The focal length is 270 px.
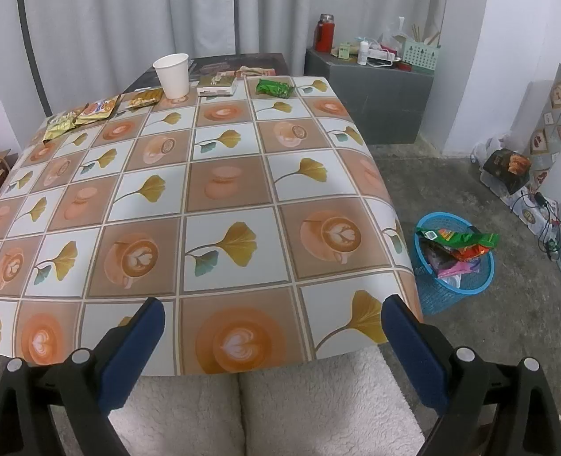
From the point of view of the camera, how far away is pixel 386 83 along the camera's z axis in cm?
98.7

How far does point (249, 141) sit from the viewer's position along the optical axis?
1.226ft

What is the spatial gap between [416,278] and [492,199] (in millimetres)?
869

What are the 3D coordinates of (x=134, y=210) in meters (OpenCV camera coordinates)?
(-0.166, -0.020, 0.279)

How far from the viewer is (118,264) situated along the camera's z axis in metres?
0.231

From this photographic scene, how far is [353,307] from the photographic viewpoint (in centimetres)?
21.2

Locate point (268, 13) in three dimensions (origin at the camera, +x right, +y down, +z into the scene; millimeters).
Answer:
(-44, -884, 870)

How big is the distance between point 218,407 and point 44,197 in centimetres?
37.4

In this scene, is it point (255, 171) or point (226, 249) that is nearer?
point (226, 249)

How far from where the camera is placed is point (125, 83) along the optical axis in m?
0.955

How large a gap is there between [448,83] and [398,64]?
31.7 centimetres

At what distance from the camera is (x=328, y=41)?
1.016 metres

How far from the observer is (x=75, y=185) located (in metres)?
0.311

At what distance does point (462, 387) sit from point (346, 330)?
15.2cm

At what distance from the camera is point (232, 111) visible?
1.445 ft

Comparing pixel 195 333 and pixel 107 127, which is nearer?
pixel 195 333

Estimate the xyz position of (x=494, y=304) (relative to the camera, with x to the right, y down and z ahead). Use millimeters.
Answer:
(736, 262, 696)

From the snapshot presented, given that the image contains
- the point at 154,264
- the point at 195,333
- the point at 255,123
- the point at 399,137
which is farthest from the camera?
the point at 399,137

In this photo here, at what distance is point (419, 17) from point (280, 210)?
5.081 feet

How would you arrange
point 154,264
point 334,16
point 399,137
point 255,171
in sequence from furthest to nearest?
point 399,137 > point 334,16 > point 255,171 > point 154,264

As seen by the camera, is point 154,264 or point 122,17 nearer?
point 154,264

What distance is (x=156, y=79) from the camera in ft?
2.399

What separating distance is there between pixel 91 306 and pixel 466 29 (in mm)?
1548
